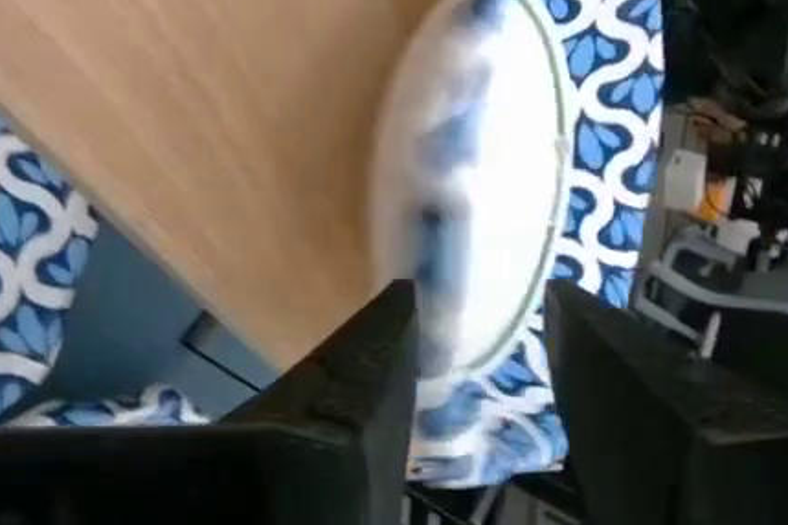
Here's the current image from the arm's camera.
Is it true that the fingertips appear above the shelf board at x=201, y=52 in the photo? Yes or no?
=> no
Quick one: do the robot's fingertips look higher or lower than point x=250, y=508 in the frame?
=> higher
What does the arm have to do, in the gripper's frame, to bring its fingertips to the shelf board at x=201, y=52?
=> 5.6 cm left, 4.3 cm up and 2.7 cm forward
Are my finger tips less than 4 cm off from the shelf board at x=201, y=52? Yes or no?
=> no
